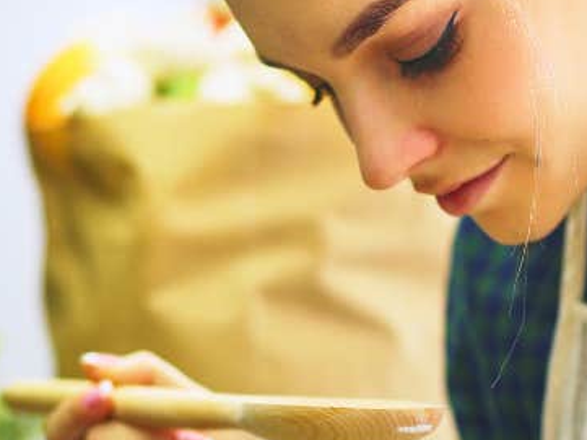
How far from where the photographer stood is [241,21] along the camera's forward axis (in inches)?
32.3

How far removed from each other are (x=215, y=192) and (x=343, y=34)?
0.61 metres

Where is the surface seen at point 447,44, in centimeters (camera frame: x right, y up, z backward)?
(7, 8, -77)

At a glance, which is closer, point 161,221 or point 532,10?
point 532,10

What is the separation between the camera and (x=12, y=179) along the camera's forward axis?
207cm

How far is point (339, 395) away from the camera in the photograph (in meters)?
1.33

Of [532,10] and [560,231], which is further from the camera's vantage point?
[560,231]

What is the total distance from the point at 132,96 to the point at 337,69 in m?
0.62

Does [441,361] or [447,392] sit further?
[441,361]

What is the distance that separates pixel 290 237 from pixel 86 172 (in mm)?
171

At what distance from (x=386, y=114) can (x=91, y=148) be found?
62 centimetres

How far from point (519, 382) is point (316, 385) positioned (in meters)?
0.28

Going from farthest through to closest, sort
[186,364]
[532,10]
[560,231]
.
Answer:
1. [186,364]
2. [560,231]
3. [532,10]

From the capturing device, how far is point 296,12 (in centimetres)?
78

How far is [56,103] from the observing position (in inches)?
54.7

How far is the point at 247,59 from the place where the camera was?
1.41 m

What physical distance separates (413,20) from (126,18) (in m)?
0.80

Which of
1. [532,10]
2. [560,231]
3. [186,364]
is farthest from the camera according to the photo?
[186,364]

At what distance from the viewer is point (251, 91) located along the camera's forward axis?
1.37 meters

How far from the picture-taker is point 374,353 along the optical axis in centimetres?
134

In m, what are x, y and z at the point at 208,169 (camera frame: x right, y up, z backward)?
(-0.07, 0.04, -1.36)

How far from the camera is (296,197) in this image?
1362 mm

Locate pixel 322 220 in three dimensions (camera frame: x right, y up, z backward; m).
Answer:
(0.02, 0.00, -1.36)
